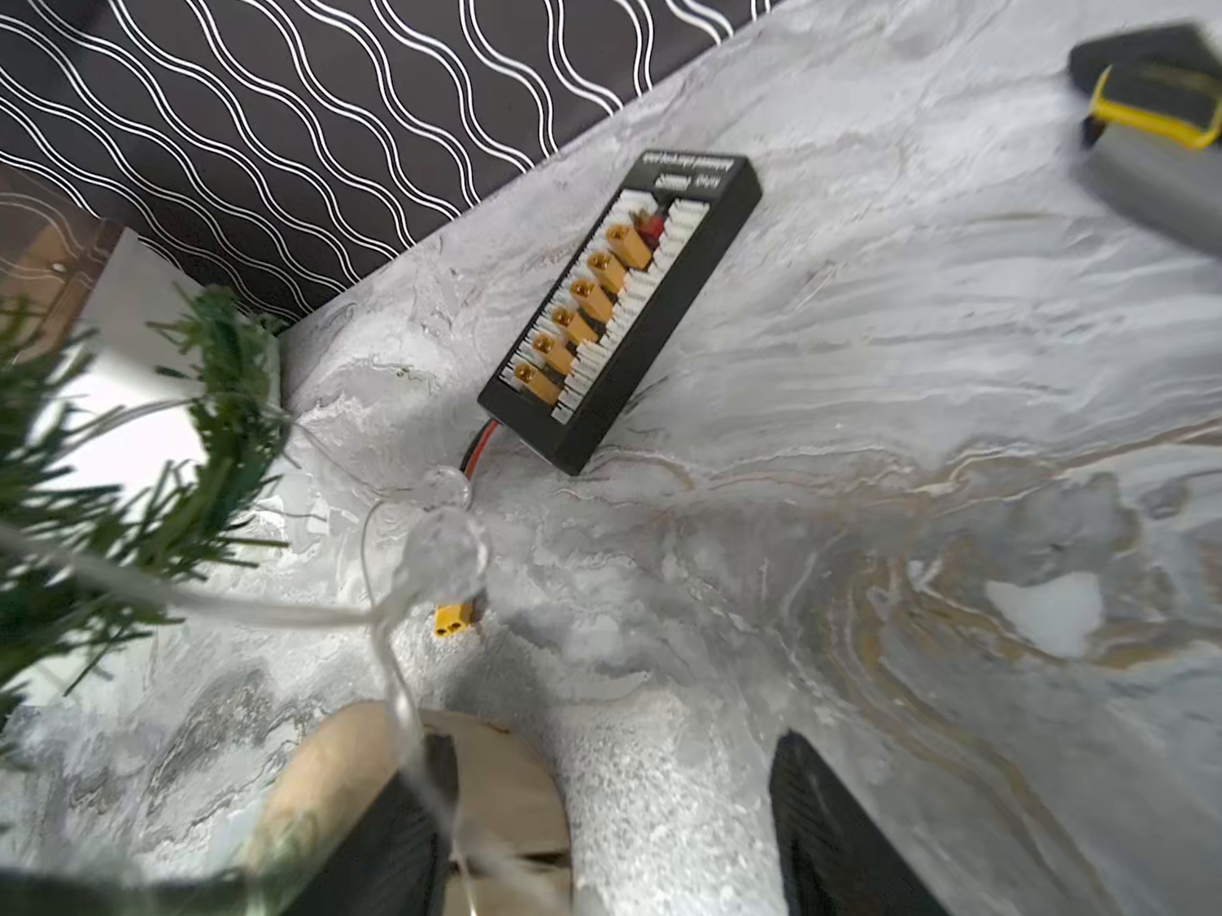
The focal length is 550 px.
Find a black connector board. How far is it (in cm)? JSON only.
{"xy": [604, 320], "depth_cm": 23.6}
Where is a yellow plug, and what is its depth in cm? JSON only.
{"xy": [458, 616], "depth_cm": 22.1}
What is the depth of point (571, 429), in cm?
22.1
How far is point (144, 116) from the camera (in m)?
0.43
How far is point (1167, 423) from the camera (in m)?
0.13
